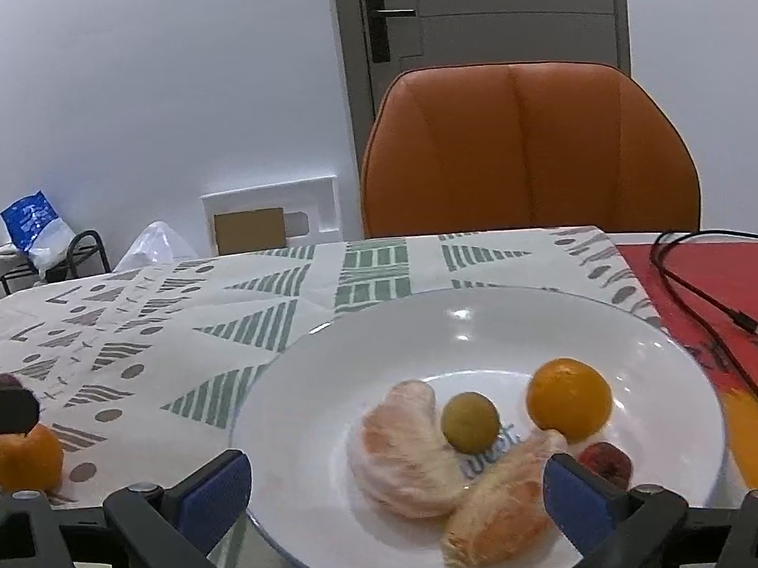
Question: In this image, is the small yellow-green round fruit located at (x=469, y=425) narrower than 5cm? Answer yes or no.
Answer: Yes

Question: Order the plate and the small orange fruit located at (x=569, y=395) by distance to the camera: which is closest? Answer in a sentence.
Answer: Between the plate and the small orange fruit located at (x=569, y=395), the one more in the foreground is the small orange fruit.

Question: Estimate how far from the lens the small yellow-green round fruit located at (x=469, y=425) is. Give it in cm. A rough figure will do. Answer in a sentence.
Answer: The depth of the small yellow-green round fruit located at (x=469, y=425) is 23cm.

